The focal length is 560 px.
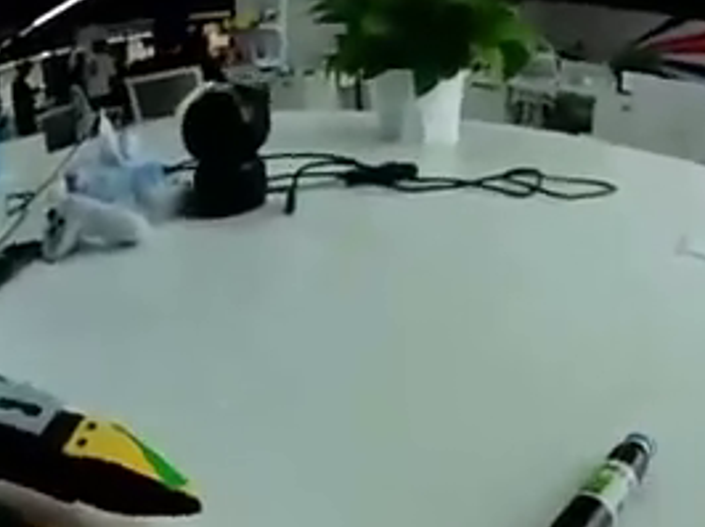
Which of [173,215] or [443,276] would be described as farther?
[173,215]

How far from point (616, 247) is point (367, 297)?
242 mm

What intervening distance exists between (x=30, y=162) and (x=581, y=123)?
319.2 centimetres

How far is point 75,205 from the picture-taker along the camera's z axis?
0.532m

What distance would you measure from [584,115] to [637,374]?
11.763 ft

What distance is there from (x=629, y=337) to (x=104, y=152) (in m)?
0.647

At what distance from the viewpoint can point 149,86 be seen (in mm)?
2723

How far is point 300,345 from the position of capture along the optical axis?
1.063 ft

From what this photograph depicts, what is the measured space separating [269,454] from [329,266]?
21.4cm

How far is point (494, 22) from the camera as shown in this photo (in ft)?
2.627

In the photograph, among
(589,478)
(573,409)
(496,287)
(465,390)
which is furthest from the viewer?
(496,287)

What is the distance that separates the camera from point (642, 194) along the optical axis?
649 millimetres

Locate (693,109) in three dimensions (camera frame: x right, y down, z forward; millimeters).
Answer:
(864, -472, 1274)

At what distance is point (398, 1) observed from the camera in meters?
0.793

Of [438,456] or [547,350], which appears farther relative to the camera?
[547,350]

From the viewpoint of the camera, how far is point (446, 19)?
786 mm

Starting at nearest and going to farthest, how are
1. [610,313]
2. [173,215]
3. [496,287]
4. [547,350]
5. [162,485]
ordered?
[162,485], [547,350], [610,313], [496,287], [173,215]

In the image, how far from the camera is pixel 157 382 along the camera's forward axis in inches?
11.79

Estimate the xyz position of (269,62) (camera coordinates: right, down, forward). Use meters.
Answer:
(-0.810, -1.865, 4.882)

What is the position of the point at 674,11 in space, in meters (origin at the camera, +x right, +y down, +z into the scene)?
(2.928, -2.758, 4.560)

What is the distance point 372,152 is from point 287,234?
1.271ft

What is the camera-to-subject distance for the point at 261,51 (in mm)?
4910

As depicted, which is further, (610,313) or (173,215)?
(173,215)
